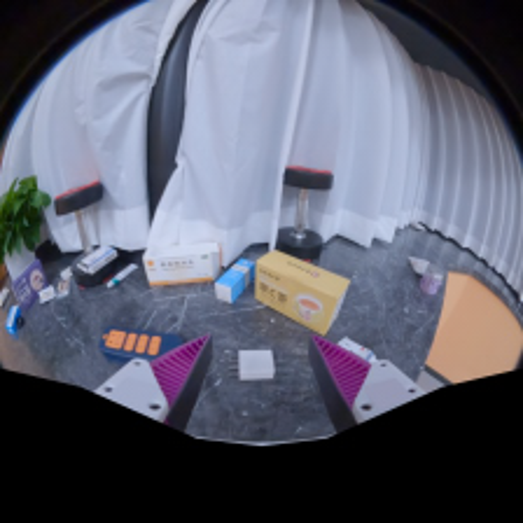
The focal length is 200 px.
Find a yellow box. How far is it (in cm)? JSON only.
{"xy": [314, 297], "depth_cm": 34.0}
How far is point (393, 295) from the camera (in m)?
0.469
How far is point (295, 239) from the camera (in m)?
0.623
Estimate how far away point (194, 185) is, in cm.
42.5
